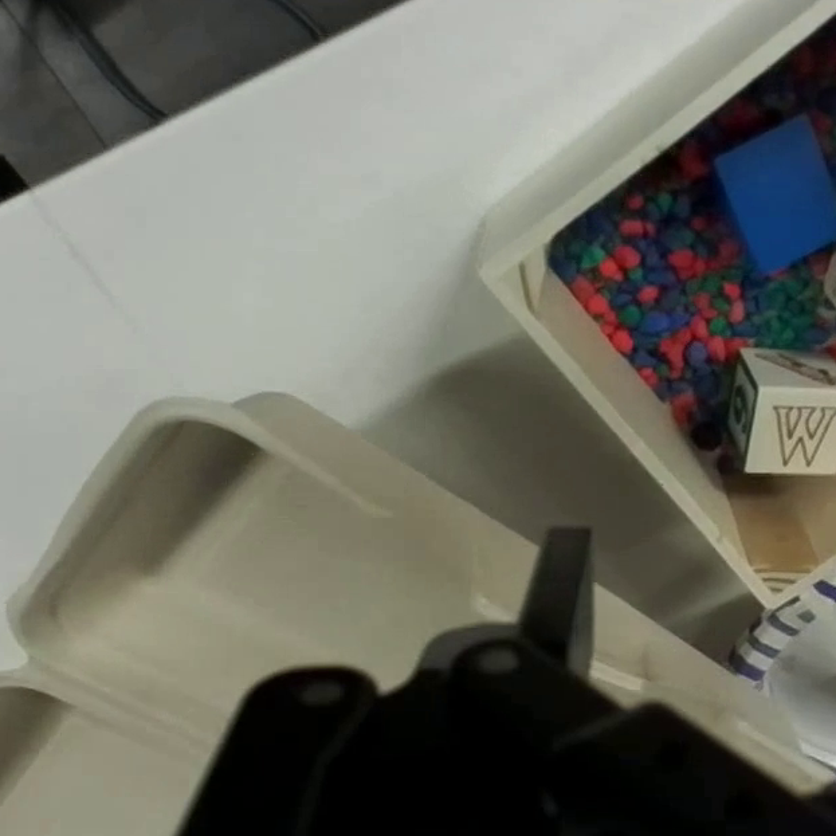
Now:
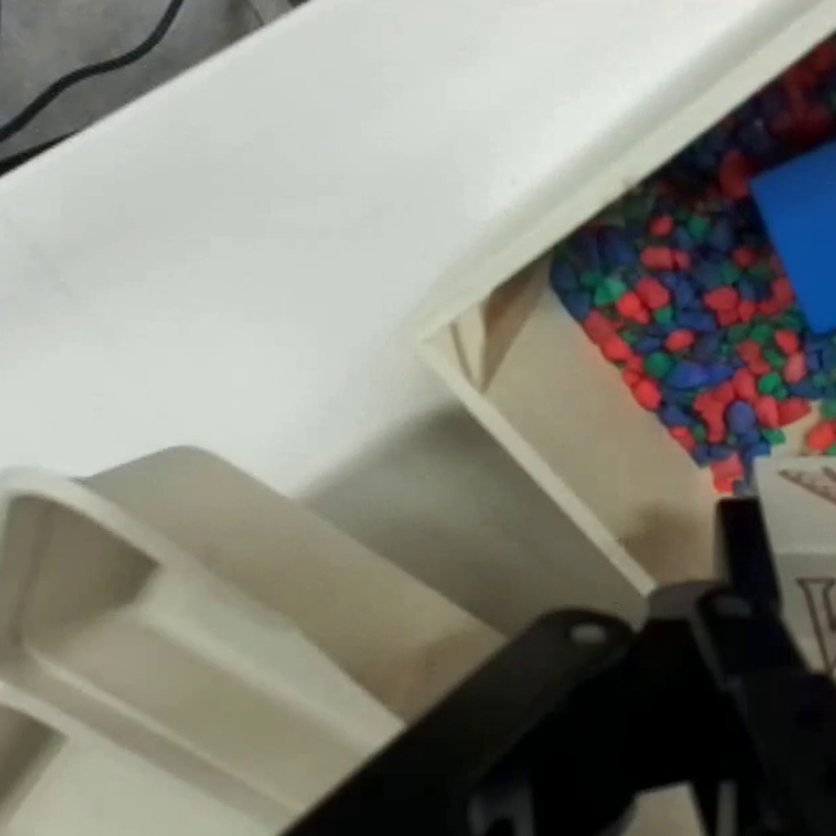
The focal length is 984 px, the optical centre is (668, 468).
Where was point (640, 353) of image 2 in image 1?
[616, 307]
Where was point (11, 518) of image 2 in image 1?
[137, 455]
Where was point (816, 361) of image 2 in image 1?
[753, 305]
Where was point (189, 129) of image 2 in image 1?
[231, 136]
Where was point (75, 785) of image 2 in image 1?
[48, 791]
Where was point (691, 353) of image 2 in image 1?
[657, 304]
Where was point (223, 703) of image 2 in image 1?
[242, 659]
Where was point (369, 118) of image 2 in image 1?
[393, 123]
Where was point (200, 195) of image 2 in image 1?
[235, 192]
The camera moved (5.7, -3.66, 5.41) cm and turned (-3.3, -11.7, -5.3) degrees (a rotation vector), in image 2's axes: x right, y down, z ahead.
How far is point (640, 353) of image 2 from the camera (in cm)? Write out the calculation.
Match in image 1: (616, 307)
Lens distortion: small
With the camera's turn undone = (616, 307) rotated by (3.3, 11.7, 5.3) degrees = (837, 251)
Parallax in x = 837 − 640 = 197 px
Pixels from centre = 837 − 668 = 169 px
Depth = (focal length × move right − pixels from centre × move ahead) / parallax = (984 × 5.7 − 169 × 5.41) / 197 = (5608.8 − 914.29) / 197 = 4694.51 / 197 = 23.8 cm
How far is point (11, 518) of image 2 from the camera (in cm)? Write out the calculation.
Match in image 1: (137, 455)
Lens distortion: small
With the camera's turn undone = (137, 455) rotated by (3.3, 11.7, 5.3) degrees = (378, 365)
Parallax in x = 378 − 11 = 367 px
Pixels from centre = 378 − 668 = -290 px
Depth = (focal length × move right − pixels from centre × move ahead) / parallax = (984 × 5.7 − (-290) × 5.41) / 367 = (5608.8 − (-1568.9)) / 367 = 7177.7 / 367 = 19.6 cm
